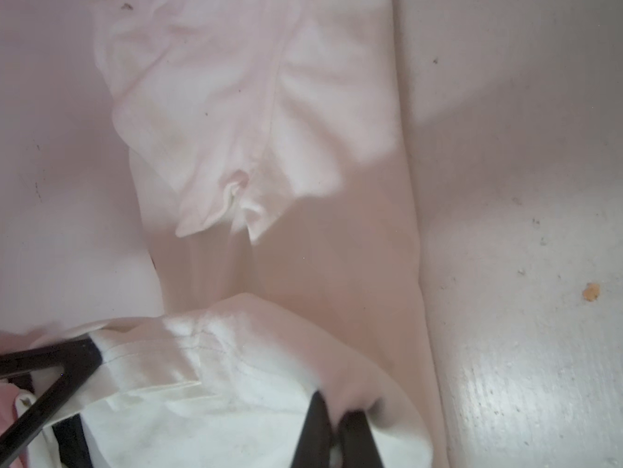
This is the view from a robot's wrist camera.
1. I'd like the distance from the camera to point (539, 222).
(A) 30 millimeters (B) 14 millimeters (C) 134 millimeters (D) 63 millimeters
(C)
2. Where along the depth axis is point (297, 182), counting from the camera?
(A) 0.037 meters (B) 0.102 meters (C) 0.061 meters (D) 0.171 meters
(D)
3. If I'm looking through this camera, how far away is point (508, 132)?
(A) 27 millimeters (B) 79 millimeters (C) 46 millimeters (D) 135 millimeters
(D)
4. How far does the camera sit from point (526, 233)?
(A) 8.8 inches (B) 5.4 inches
(B)
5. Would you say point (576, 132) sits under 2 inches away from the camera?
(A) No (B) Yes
(A)
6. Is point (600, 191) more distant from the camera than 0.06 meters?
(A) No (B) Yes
(B)
